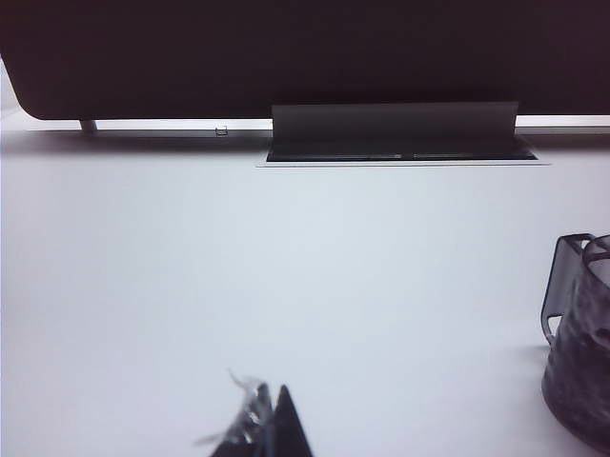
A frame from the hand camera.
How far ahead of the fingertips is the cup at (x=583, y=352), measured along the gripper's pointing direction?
Estimated 10.3 centimetres.
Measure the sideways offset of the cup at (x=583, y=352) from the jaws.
14.9 centimetres to the right to line up with the cup at (x=583, y=352).
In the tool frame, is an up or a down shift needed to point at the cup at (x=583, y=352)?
In the gripper frame, the vertical direction toward the cup at (x=583, y=352) is down.
